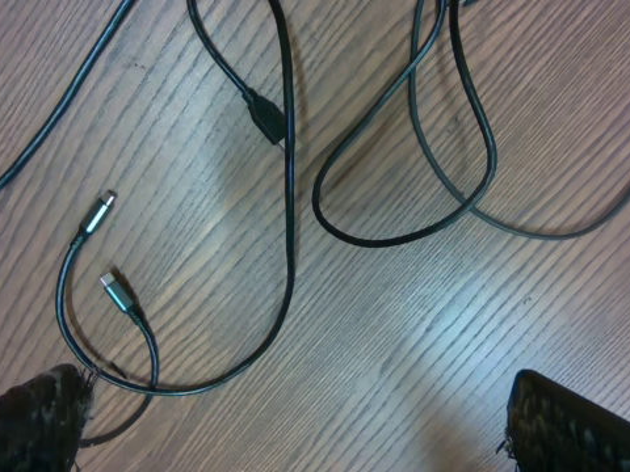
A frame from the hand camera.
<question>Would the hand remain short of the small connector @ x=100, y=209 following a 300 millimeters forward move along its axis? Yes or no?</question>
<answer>no</answer>
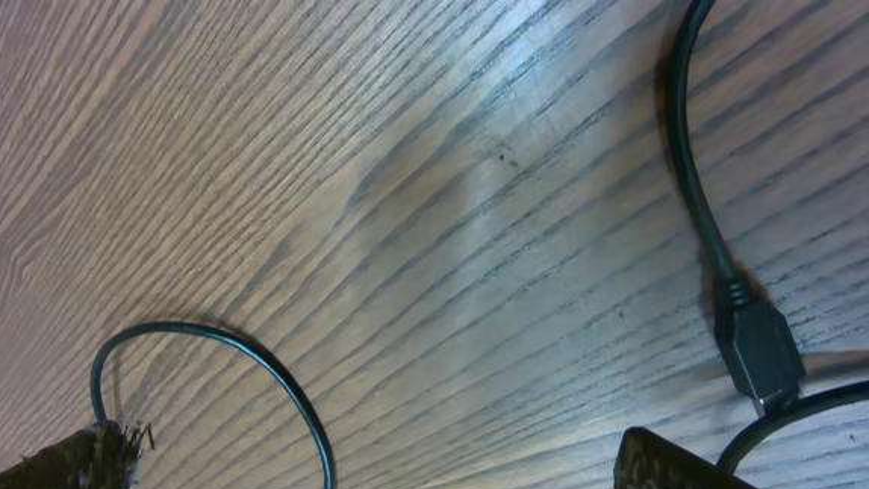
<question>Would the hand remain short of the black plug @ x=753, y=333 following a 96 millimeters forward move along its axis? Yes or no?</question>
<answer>no</answer>
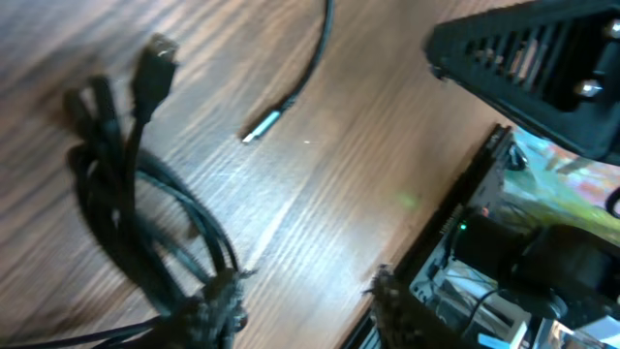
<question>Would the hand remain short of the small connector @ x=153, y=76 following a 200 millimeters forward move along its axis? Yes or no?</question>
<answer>no</answer>
